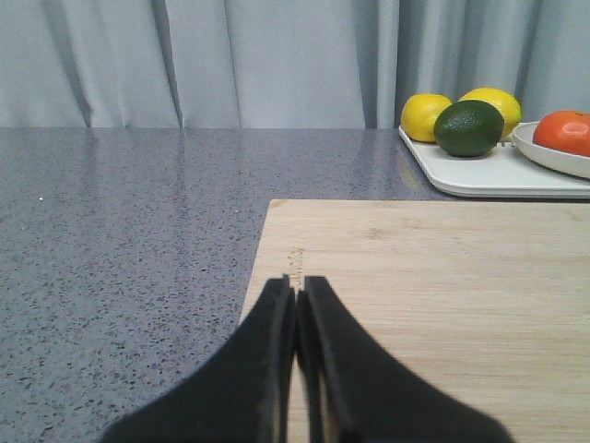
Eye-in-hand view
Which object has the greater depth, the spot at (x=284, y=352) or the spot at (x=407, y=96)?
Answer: the spot at (x=407, y=96)
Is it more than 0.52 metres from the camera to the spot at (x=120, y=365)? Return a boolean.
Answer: false
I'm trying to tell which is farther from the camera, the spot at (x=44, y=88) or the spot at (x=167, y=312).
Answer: It's the spot at (x=44, y=88).
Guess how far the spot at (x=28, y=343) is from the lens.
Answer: The depth is 0.238 metres.
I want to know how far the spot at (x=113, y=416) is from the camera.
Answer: The camera is 0.195 metres from the spot at (x=113, y=416).
